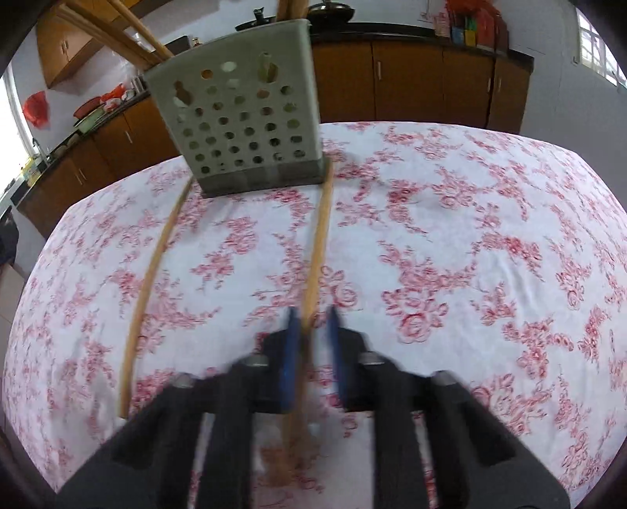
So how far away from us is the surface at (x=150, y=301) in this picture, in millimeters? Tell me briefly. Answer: In camera coordinates, the surface at (x=150, y=301) has a depth of 151 millimeters.
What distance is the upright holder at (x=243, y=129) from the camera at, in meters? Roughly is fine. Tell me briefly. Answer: Looking through the camera, the upright holder at (x=243, y=129) is about 0.17 meters away.
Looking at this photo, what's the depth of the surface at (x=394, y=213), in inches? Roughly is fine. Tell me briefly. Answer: The surface at (x=394, y=213) sits 7 inches from the camera.
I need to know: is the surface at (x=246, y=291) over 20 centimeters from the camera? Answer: nope
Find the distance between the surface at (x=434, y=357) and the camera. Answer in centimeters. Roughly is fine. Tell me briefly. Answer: The surface at (x=434, y=357) is at a depth of 11 centimeters.
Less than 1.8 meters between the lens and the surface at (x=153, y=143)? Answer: yep
